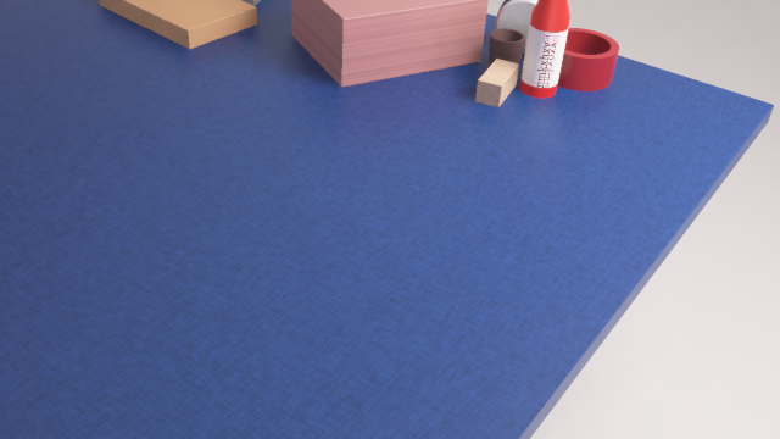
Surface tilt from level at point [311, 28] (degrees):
90
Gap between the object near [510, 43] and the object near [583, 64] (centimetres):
2.8
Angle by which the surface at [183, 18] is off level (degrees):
0
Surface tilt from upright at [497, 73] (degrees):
90
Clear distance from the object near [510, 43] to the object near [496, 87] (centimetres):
2.7
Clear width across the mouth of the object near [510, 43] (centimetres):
4.0
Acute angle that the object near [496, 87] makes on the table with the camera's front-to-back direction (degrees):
22
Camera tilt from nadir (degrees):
54
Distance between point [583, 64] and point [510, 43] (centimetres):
10.2
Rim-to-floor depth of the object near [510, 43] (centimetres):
4.0
